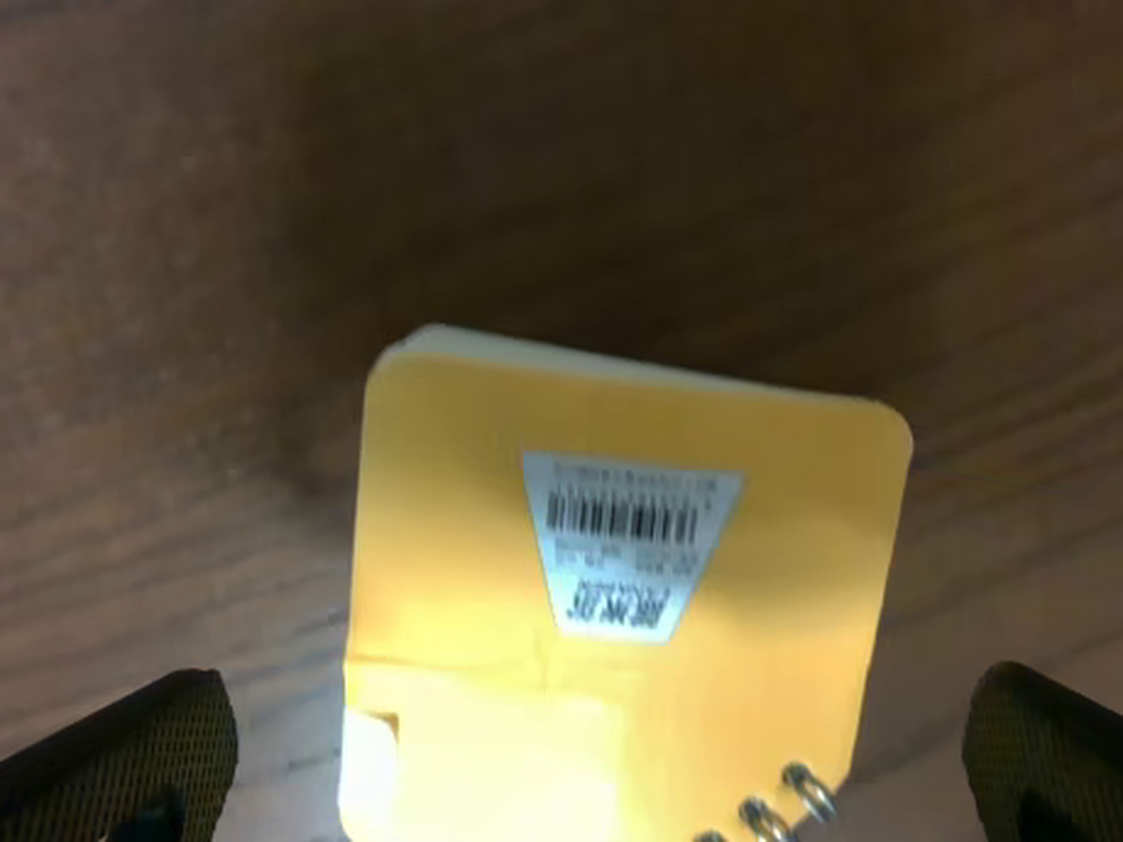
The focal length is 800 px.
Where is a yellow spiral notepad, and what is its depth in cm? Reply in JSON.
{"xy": [627, 515], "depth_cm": 11.2}
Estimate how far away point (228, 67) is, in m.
0.121
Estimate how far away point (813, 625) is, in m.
0.116
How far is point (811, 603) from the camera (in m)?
0.116
